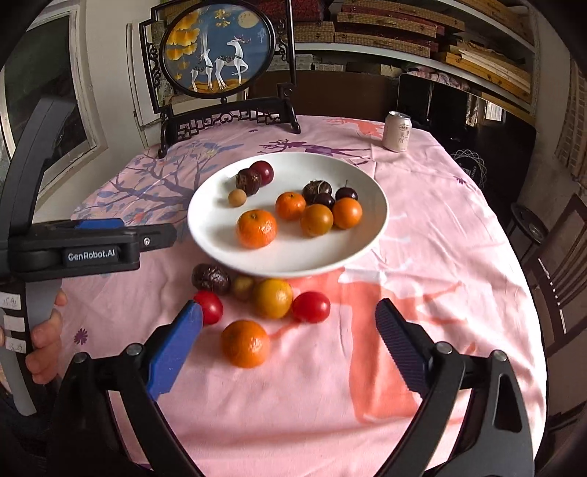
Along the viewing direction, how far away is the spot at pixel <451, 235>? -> 256 mm.
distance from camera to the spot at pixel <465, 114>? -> 792 mm.
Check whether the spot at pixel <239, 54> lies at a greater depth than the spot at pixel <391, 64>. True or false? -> False.
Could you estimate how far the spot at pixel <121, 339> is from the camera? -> 171 mm.
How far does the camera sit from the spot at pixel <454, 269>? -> 218 mm.
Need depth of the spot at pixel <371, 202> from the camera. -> 283 mm.
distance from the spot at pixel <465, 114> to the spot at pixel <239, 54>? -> 1150 mm.
